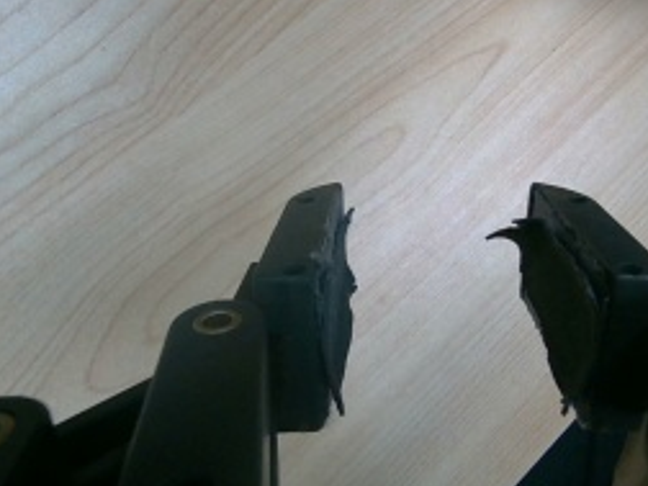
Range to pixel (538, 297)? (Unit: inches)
about 3.9 inches
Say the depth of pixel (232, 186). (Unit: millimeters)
about 178 millimeters
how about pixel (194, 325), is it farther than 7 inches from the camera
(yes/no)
no
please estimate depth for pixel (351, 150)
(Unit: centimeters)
about 18.4 centimeters
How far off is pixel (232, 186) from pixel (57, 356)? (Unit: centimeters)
about 7.0 centimeters
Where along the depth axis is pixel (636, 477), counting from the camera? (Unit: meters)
about 0.273 meters
